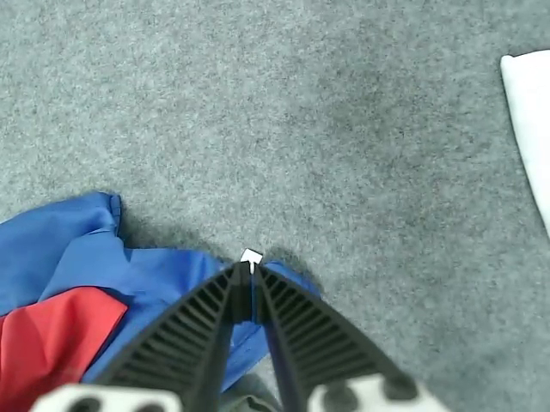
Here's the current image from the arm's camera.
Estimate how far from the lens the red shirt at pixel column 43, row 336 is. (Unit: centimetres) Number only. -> 26.2
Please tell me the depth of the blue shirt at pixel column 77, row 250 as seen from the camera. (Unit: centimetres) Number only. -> 27.5
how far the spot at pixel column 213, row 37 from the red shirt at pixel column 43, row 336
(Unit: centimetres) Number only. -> 25.2
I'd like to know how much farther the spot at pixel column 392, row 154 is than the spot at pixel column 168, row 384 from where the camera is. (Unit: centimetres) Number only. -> 20.3
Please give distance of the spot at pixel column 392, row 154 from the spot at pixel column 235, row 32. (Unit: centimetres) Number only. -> 15.6
